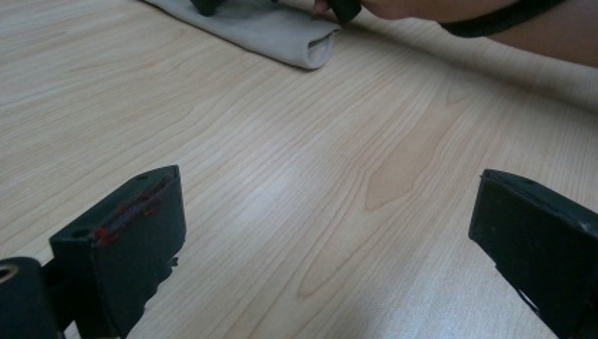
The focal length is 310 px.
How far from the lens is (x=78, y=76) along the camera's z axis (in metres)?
0.22

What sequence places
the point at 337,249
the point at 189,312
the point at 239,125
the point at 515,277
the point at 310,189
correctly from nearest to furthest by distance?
the point at 515,277 → the point at 189,312 → the point at 337,249 → the point at 310,189 → the point at 239,125

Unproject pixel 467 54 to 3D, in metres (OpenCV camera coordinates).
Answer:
(0.162, -0.111, 0.293)

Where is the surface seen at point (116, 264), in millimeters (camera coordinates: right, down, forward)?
(-36, 19, 59)

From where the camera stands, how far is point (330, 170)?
18.0cm

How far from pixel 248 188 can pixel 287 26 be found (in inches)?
6.74

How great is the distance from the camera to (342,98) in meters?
0.23

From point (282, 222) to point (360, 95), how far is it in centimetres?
12.6

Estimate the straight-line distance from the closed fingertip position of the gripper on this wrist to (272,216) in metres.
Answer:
0.05

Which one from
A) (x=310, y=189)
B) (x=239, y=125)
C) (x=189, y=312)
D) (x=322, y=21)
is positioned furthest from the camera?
(x=322, y=21)

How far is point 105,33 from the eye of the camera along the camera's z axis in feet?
0.85

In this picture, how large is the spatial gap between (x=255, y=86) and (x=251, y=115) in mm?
33

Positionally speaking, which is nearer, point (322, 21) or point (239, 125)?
point (239, 125)

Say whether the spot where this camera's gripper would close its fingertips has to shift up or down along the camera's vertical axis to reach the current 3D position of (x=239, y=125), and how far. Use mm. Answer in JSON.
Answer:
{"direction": "up", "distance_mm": 36}

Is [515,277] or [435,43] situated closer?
[515,277]

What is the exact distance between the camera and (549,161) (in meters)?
0.20

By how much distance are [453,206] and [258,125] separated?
127mm

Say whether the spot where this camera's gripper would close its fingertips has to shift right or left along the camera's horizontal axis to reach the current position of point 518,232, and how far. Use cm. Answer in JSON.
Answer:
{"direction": "right", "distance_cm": 4.5}

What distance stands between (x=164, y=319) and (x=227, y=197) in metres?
0.06

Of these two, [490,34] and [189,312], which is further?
[490,34]

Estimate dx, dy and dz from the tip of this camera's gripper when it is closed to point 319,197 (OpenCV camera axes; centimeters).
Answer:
(0.1, 0.7, 5.3)

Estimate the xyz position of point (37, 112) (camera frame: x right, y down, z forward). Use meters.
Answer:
(-0.163, -0.036, 0.189)

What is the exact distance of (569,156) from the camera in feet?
0.68

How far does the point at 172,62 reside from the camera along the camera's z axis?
0.782 ft

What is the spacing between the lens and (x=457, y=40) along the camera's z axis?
12.21 inches

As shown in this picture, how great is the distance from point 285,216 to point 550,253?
4.32 inches

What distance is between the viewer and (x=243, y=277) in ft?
0.44
